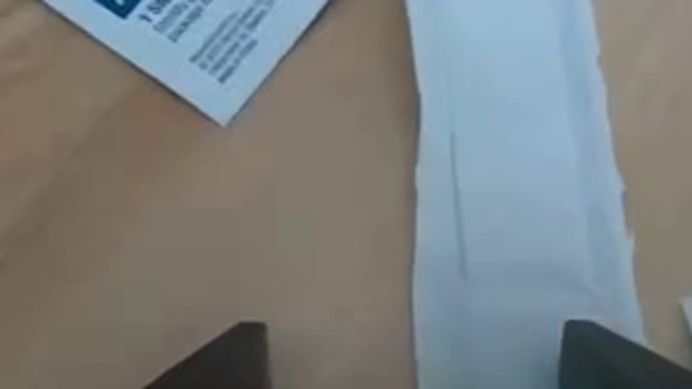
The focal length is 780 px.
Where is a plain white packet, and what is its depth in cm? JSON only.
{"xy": [526, 244], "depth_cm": 11.7}
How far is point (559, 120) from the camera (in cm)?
12.4
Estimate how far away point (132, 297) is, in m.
0.11
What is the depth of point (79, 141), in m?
0.12
